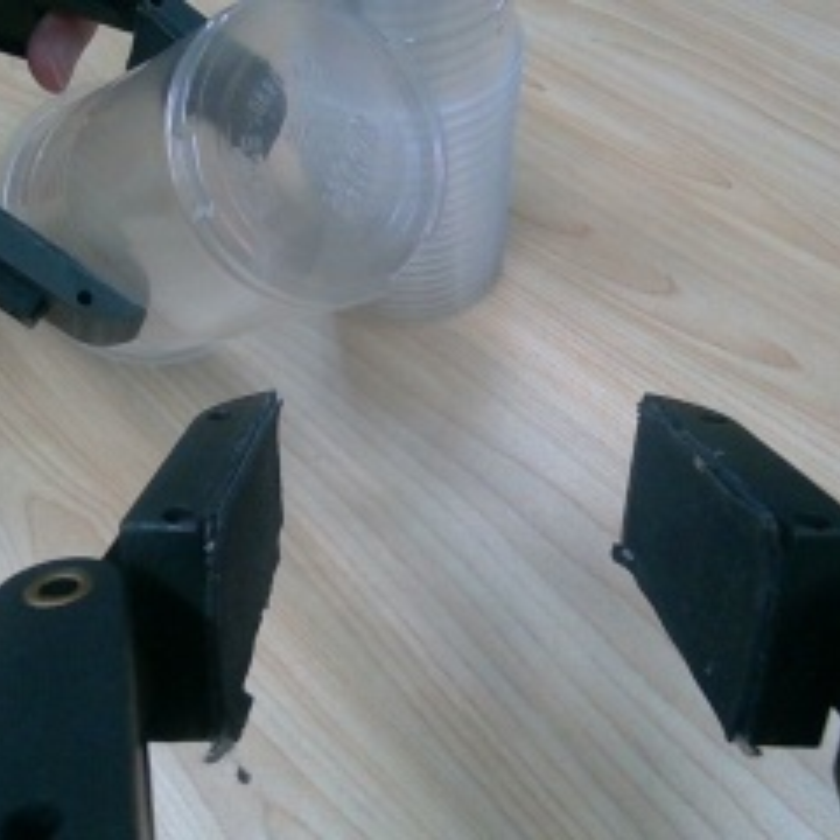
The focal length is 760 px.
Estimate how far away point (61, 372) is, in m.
0.282
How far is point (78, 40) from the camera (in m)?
0.190
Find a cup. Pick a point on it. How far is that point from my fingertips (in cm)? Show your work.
Where the fingertips would meet: at (440, 463), depth ≈ 11.2 cm
Cup: at (229, 180), depth ≈ 11.9 cm
Forward = object depth − fingertip depth = 11.9 − 11.2 = 0.7 cm
Right of the fingertips ≈ -3.2 cm
Down from the fingertips ≈ -4.4 cm
Straight-line distance = √(forward² + right² + down²) = √(0.7² + (-3.2)² + (-4.4)²) = 5.5 cm
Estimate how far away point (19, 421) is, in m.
0.271
